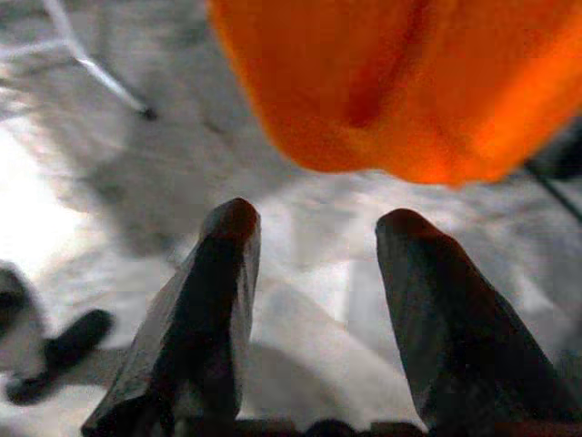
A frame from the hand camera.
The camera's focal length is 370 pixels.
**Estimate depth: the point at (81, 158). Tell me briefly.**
Depth: 869 mm.

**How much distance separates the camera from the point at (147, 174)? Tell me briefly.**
I'd estimate 875 mm.

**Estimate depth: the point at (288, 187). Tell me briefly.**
That's 918 mm.

